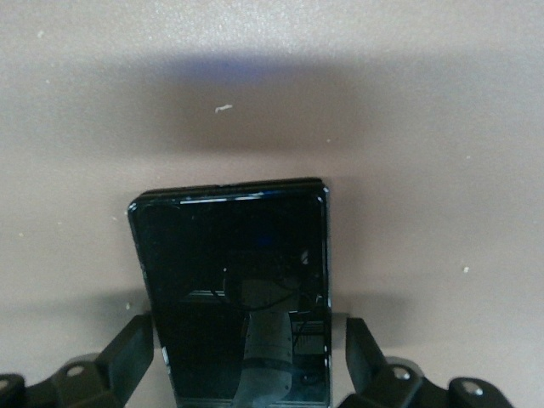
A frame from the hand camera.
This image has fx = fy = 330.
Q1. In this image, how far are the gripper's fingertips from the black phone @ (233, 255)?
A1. 59 mm

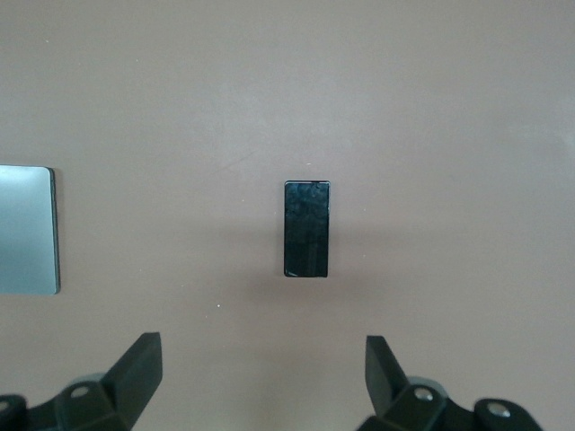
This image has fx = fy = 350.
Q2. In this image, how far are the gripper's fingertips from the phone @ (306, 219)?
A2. 398 mm

